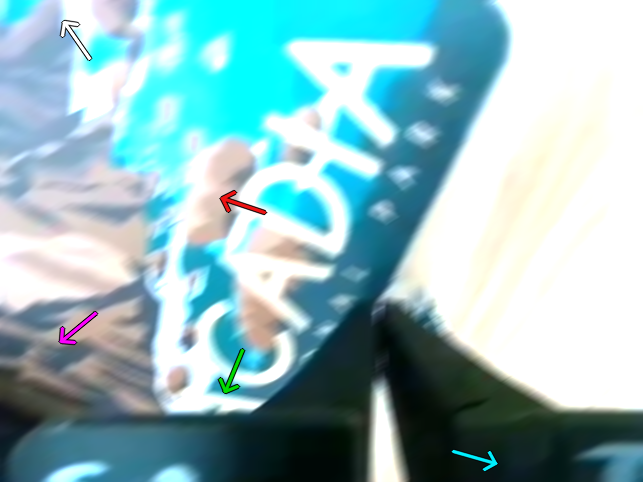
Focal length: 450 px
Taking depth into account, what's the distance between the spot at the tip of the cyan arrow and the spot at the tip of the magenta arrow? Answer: ~14.5cm.
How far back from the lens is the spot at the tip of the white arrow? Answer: ~11.2cm.
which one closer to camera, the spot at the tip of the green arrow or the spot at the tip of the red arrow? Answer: The spot at the tip of the red arrow.
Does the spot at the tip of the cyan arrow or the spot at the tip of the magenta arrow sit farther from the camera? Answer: The spot at the tip of the magenta arrow.
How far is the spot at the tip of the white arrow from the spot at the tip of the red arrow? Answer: ~5.7cm.
